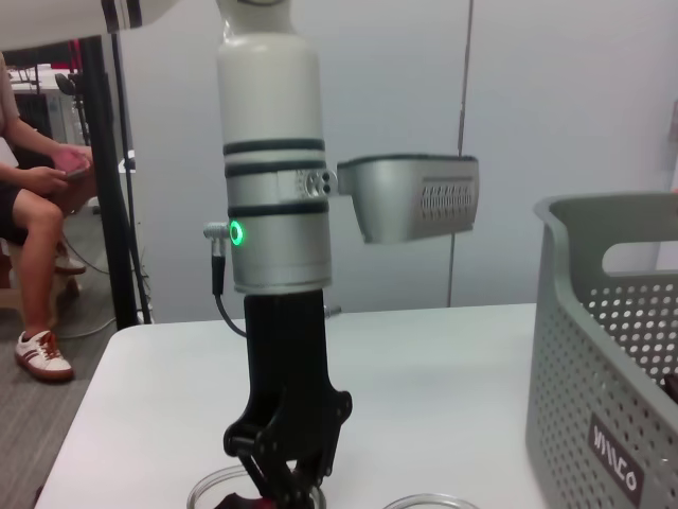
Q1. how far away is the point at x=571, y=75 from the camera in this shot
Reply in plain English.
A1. The point at x=571, y=75 is at a depth of 72.5 centimetres.

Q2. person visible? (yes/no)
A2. Yes

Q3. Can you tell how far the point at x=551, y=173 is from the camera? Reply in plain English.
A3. The point at x=551, y=173 appears at a camera distance of 76.7 centimetres.

